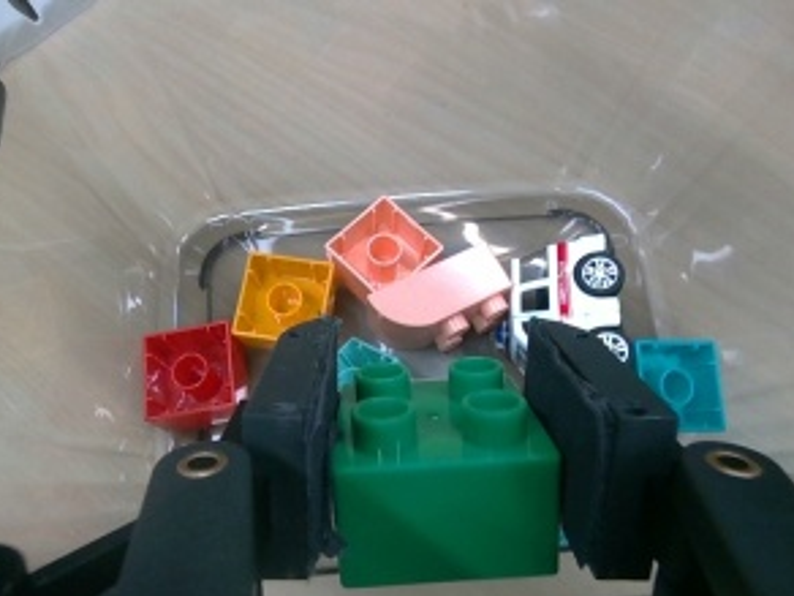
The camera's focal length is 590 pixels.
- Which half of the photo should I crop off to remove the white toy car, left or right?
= right
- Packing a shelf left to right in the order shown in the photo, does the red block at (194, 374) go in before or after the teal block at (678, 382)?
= before
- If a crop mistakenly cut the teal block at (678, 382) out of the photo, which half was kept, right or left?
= left
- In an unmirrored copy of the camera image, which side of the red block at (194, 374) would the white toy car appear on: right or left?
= right
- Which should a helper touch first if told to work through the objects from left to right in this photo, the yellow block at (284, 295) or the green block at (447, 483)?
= the yellow block
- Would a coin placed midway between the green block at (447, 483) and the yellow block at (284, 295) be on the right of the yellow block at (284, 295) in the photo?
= yes
